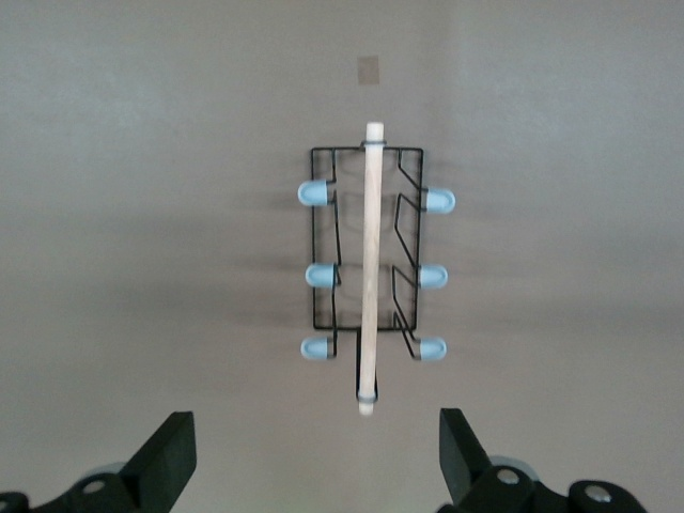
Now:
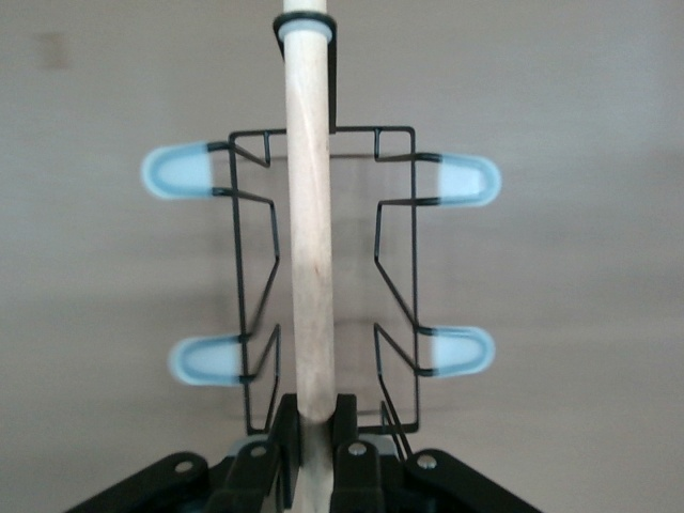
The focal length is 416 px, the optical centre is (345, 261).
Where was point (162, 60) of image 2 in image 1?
[450, 83]
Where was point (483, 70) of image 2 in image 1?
out of view
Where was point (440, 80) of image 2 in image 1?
[654, 112]
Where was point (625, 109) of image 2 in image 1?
out of view
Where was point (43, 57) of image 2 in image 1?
[363, 75]
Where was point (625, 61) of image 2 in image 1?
out of view
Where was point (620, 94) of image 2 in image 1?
out of view
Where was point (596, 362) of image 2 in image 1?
out of view
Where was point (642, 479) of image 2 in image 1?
out of view
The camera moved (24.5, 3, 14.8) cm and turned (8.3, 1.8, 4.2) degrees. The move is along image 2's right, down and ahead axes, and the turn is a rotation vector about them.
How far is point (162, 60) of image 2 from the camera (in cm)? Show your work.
Same point in image 1: (450, 83)
Lens distortion: small
With the camera's turn undone = (450, 83) rotated by (-8.3, -1.8, -4.2) degrees = (421, 145)
Disparity in x = 421 - 162 = 259 px
Pixels from centre = 421 - 345 = 76 px
Depth = (focal length × move right - pixels from centre × move ahead) / disparity = (416 × 24.5 - 76 × 14.8) / 259 = (10192 - 1124.8) / 259 = 9067.2 / 259 = 35.0 cm
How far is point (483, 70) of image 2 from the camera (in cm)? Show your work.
Same point in image 1: out of view, so can't triangulate
Depth by eye ≈ 35.2 cm
